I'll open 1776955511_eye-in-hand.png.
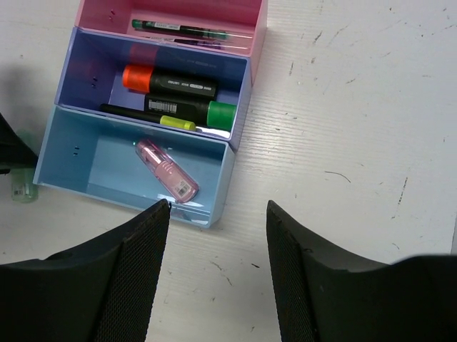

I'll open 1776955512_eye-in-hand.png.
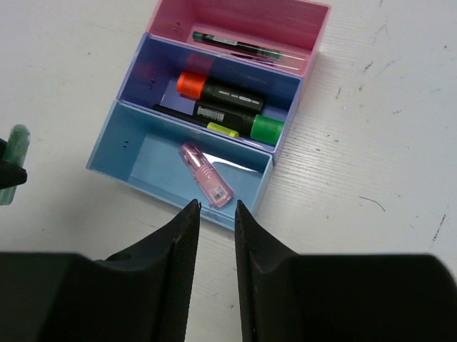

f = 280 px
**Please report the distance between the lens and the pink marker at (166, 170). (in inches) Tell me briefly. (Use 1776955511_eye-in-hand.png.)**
Estimated at 11.7 in.

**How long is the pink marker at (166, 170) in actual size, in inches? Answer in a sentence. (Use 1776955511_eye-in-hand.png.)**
It comes to about 3.4 in.

